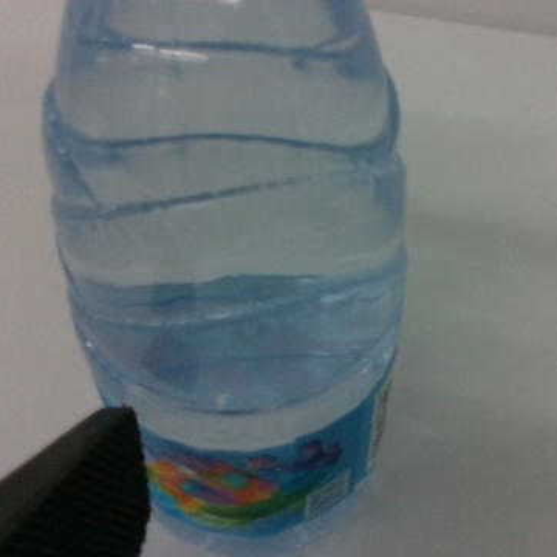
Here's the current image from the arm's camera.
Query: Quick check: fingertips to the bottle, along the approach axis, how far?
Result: 126 millimetres.
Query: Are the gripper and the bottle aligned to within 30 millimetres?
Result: No.
